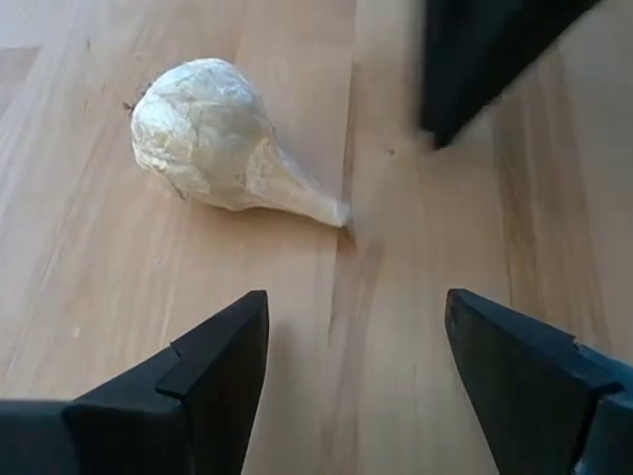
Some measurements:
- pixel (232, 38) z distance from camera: 17.5 centimetres.
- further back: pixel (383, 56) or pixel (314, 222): Pixel (383, 56).
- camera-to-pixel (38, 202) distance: 14.9 centimetres.
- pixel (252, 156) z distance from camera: 11.8 centimetres.
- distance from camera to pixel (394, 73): 15.5 centimetres.
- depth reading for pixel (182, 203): 14.0 centimetres.
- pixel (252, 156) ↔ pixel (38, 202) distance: 8.6 centimetres.
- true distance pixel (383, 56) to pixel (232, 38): 6.3 centimetres.
